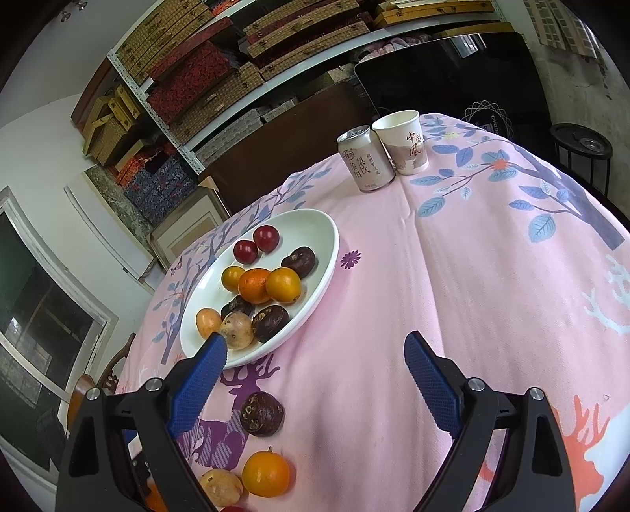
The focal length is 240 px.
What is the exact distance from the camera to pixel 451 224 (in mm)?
217

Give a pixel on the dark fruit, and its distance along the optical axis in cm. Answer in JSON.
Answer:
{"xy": [262, 414], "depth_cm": 17.0}

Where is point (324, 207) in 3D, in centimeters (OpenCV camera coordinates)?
(1.3, -10.2, 39.3)

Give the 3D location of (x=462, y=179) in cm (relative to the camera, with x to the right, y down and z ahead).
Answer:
(18.0, -11.1, 24.7)

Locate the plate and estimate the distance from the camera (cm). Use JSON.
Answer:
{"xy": [315, 221], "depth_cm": 32.5}

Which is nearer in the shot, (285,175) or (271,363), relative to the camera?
(271,363)

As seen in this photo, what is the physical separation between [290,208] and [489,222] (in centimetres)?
35.2

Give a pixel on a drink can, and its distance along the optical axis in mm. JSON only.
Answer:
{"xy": [366, 164], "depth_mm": 319}

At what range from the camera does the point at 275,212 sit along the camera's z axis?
0.479m

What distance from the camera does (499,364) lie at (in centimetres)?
11.8

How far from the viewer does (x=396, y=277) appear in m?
0.221

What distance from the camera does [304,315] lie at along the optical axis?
20.8 centimetres

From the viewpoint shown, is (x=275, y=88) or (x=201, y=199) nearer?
(x=275, y=88)

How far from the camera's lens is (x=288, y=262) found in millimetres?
282

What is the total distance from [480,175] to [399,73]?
2.713 ft

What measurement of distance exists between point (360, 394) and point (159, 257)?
5.279 feet

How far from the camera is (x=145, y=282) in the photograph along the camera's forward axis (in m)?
1.277

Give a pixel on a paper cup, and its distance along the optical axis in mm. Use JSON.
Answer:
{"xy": [406, 142], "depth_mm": 282}

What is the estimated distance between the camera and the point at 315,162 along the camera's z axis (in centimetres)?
106.2

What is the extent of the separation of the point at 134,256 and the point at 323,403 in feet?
5.245
